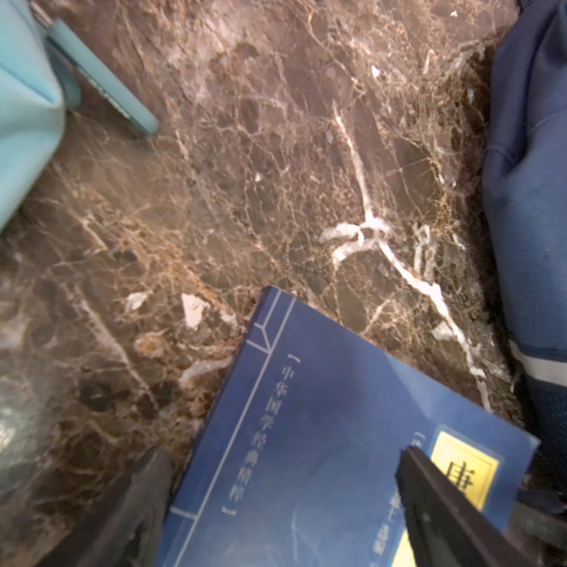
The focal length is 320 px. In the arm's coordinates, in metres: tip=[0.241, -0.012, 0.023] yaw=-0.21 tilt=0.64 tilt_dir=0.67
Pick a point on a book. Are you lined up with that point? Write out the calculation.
Book: at (286, 497)
Going straight down, the gripper lands at: (268, 453)
Offset right in the image ≈ 0.006 m
Offset up in the image ≈ -0.014 m
Image right, in the arm's axes = (cos(yaw), sin(yaw)) = (cos(-0.21), sin(-0.21)) = (0.978, -0.208)
Image up, in the arm's axes = (-sin(yaw), cos(yaw)) = (0.208, 0.978)
Move = offset right · image right + offset up · image up = 0.006 · (0.978, -0.208) + (-0.014) · (0.208, 0.978) = (0.003, -0.015) m
New position = tip + move = (0.241, -0.012) + (0.003, -0.015) = (0.244, -0.027) m
Length of the move = √(0.003² + (-0.015)²) = 0.015 m
Lined up (within 0.02 m)? 0.015 < 0.02, so yes
